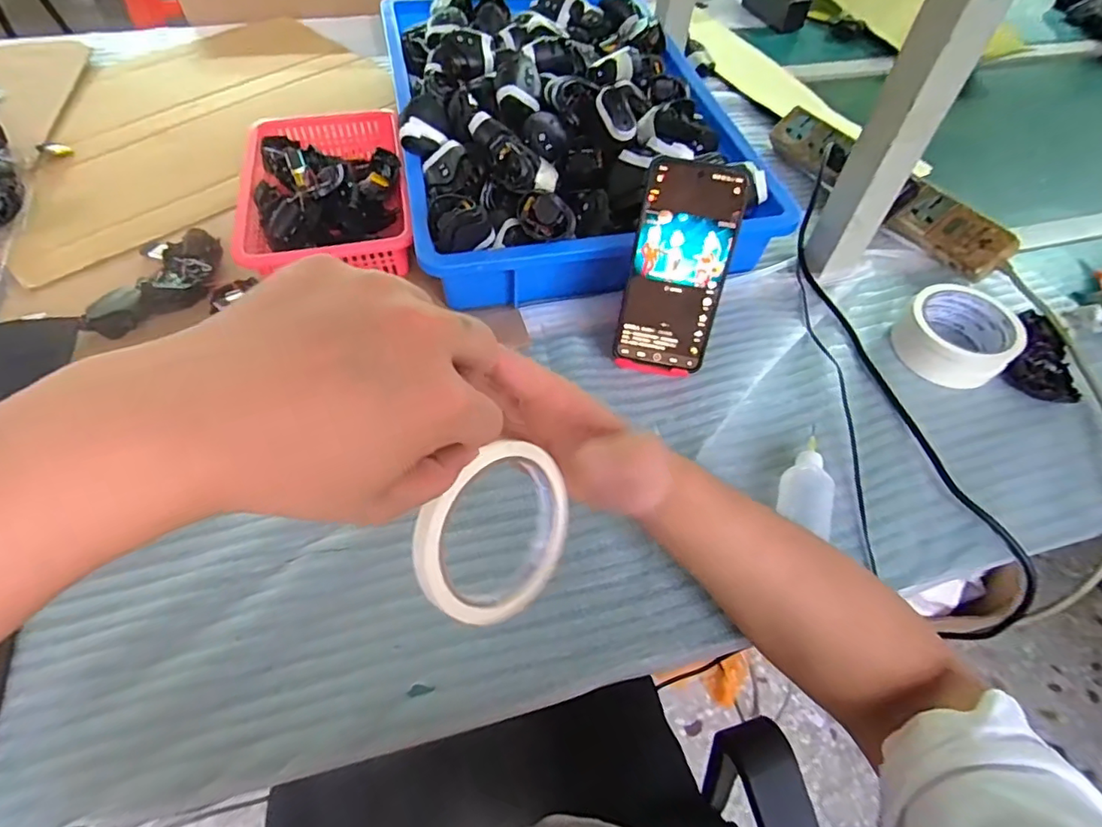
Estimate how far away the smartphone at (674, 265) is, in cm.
44.1
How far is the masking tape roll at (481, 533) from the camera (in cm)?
28.2
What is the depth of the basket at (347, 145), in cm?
59.0
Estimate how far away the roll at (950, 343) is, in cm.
51.1
